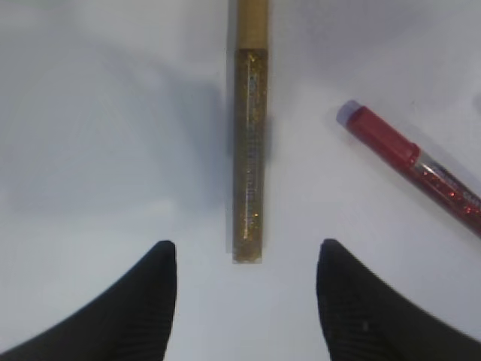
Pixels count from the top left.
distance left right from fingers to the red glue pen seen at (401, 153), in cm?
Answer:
Right 6.7 centimeters
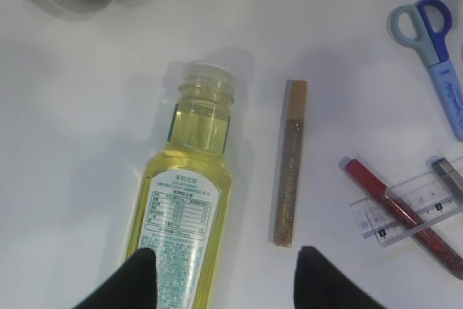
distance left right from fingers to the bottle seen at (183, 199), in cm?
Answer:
Left 2.5 centimeters
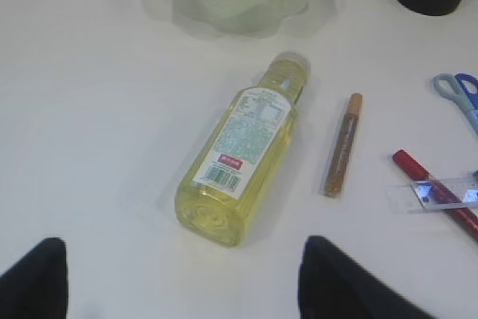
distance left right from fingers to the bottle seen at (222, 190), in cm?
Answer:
Right 3.1 centimeters
